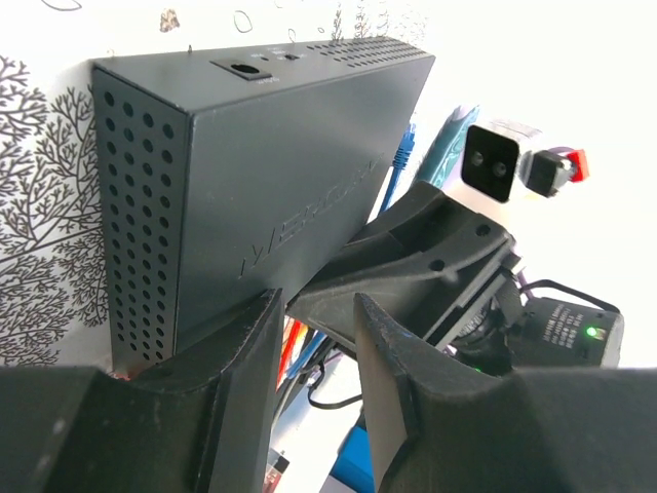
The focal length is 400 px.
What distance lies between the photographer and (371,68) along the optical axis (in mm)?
125

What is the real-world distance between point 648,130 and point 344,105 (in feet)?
2.004

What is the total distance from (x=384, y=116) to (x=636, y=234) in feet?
2.034

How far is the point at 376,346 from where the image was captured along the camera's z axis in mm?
91

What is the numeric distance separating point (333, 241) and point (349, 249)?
0.028 metres

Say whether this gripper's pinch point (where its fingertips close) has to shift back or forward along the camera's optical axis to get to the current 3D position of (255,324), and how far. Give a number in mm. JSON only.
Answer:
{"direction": "back", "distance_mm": 45}

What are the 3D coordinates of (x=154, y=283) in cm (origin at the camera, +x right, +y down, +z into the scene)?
(-3.8, 0.8, 9.3)

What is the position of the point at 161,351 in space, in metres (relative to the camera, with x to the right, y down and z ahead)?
(-0.042, 0.027, 0.106)

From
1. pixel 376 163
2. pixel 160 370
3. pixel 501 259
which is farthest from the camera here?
pixel 501 259

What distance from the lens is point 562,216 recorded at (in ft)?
2.067

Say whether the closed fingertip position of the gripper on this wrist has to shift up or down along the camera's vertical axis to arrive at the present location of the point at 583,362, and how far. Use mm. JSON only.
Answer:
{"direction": "down", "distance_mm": 48}

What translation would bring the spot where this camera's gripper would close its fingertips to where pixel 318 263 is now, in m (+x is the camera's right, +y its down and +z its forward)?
(0.001, -0.012, 0.041)

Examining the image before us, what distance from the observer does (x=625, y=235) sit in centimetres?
59.8

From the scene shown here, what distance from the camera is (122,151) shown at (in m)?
0.077

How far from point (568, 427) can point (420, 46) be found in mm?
261

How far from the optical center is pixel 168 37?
84 millimetres

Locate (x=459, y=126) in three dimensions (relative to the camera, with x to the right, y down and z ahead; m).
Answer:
(0.178, -0.158, 0.514)

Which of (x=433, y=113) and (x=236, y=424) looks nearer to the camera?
(x=236, y=424)

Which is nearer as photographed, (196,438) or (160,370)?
(196,438)

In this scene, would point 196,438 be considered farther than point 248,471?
No

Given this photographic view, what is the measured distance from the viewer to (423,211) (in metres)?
0.240

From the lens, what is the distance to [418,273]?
8.05 inches

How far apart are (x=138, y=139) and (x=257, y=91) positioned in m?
0.025

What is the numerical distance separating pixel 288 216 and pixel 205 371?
2.49 inches

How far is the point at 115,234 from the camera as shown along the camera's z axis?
0.092m

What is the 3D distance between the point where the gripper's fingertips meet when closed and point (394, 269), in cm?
6.9

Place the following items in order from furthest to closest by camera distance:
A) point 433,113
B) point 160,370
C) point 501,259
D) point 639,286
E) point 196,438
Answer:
point 639,286, point 433,113, point 501,259, point 160,370, point 196,438
